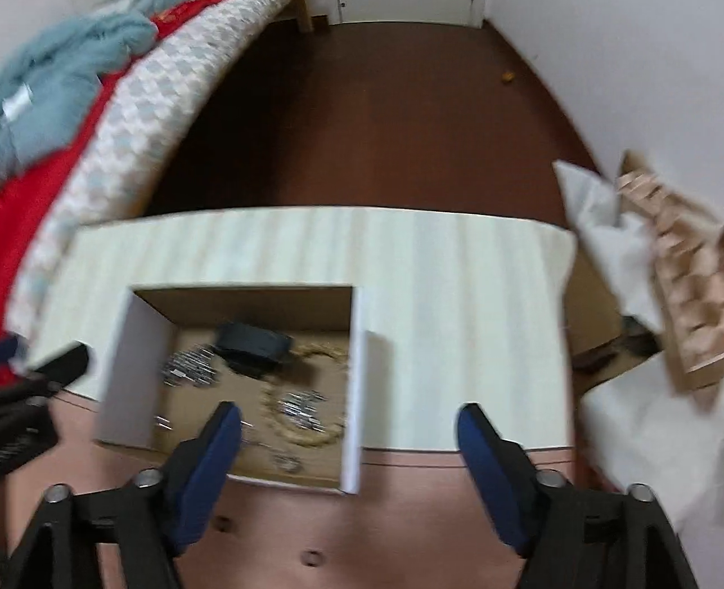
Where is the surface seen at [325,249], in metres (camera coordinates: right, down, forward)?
(-0.033, -0.041, 0.314)

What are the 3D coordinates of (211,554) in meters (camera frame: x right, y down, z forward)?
(-0.116, 0.200, 0.193)

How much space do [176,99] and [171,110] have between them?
3.8 centimetres

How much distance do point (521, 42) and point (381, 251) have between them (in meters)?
1.727

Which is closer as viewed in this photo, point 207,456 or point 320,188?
point 207,456

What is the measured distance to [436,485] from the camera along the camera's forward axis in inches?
8.55

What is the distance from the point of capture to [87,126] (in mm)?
423

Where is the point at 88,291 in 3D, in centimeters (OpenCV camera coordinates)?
(-31.8, -0.9, 31.2)

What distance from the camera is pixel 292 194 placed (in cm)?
96.6

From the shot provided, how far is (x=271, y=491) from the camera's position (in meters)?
0.219

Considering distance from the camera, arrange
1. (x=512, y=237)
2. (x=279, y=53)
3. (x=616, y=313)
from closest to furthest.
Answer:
1. (x=512, y=237)
2. (x=616, y=313)
3. (x=279, y=53)

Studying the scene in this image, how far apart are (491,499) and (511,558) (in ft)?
0.620

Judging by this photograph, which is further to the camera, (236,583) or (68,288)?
(68,288)

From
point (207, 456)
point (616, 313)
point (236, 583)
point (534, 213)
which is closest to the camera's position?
point (207, 456)

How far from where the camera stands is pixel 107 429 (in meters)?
0.183

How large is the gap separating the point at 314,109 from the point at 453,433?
4.157ft

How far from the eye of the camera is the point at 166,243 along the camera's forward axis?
0.332 m

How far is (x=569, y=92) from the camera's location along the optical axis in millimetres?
970

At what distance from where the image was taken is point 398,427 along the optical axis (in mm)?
239

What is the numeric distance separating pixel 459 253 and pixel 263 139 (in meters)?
1.046

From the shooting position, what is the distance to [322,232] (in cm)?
32.3

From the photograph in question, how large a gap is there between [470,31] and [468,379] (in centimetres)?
225.4
